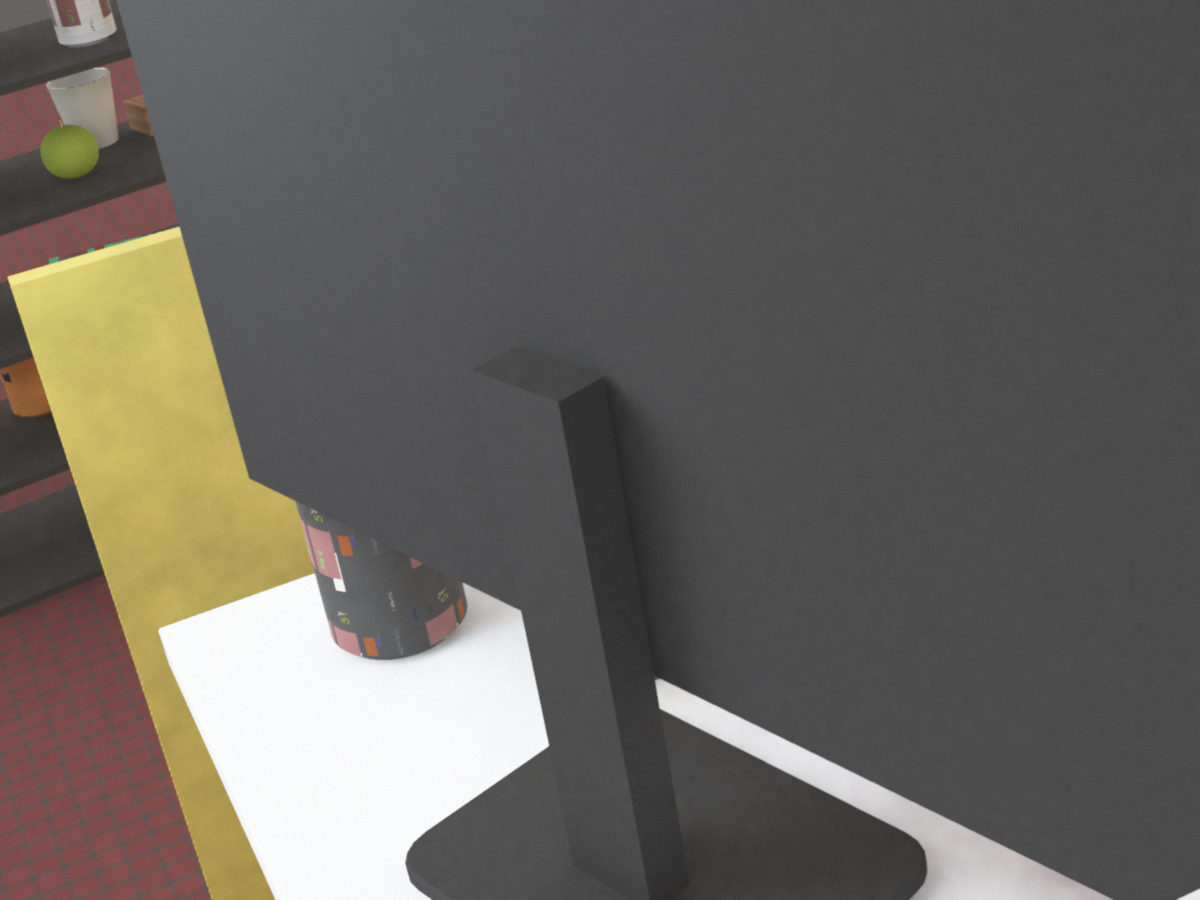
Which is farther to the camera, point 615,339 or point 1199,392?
point 615,339

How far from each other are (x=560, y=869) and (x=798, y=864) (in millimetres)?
115

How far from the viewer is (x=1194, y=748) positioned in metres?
0.616

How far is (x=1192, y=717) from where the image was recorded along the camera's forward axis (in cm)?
61.0

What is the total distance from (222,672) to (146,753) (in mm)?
1221

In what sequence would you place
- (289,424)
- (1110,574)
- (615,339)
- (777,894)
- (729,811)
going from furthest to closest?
(289,424)
(729,811)
(777,894)
(615,339)
(1110,574)

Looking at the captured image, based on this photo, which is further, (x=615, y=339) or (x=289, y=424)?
(x=289, y=424)

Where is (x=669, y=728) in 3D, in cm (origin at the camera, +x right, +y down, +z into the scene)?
(3.7, 14.7, 100.2)

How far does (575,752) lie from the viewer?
0.868m

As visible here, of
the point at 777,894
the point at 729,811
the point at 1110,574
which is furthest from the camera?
the point at 729,811

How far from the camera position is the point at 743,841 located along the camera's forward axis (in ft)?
3.001

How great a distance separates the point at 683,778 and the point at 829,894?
0.116 m

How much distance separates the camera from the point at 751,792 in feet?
3.104

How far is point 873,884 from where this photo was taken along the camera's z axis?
2.871ft

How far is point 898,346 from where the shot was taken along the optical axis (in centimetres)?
63.6

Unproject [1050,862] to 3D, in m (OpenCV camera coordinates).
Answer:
(0.165, 0.151, 0.695)

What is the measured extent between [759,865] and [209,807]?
755 mm

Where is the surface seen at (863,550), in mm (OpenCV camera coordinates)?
(97, 37, 696)

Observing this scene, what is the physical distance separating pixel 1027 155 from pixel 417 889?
0.526 meters

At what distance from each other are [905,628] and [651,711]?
0.583 ft

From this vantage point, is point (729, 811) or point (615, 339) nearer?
point (615, 339)

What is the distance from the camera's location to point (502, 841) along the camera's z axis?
0.942 metres

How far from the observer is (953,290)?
1.990ft
